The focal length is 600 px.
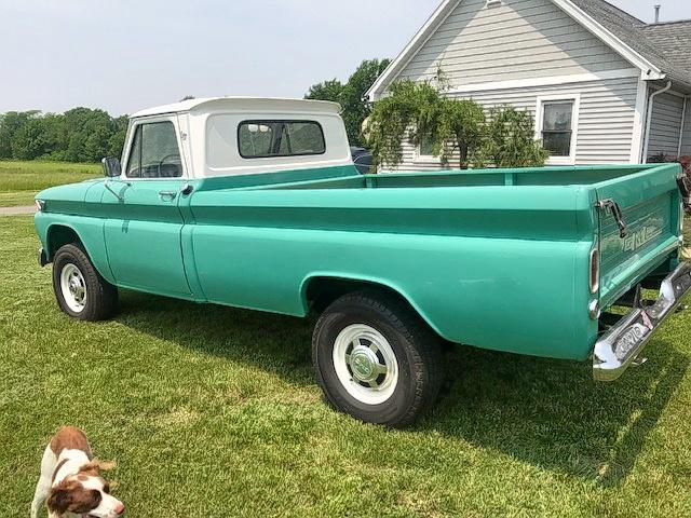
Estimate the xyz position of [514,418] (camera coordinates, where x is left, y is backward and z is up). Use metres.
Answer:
(-0.98, -3.48, -0.92)

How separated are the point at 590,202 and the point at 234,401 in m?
2.45

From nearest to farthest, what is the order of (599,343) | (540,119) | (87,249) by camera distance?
(599,343) < (87,249) < (540,119)

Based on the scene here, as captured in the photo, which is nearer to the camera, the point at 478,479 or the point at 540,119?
the point at 478,479

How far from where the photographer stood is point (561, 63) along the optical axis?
1252cm

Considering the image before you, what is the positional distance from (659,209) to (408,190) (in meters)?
1.81

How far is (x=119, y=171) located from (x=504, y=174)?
3070 millimetres

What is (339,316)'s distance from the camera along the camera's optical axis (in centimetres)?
339

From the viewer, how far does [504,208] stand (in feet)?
8.65

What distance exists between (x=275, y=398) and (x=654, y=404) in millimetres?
2286

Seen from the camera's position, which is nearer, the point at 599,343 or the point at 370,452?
the point at 599,343

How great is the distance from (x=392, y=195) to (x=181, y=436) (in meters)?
1.79

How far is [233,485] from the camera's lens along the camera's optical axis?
292 cm

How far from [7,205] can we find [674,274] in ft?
60.8

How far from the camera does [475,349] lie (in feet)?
14.8

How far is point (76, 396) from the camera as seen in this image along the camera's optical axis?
389 cm

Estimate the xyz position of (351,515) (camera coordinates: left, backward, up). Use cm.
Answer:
(-3, -268, -114)

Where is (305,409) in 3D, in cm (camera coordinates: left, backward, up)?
(25, -364, -91)

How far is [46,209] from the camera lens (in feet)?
18.1

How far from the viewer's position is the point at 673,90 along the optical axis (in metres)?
12.5

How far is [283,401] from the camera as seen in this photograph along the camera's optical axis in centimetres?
379

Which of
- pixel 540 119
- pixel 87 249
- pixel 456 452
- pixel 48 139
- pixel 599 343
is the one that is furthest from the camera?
pixel 48 139

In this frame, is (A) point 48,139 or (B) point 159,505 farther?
(A) point 48,139
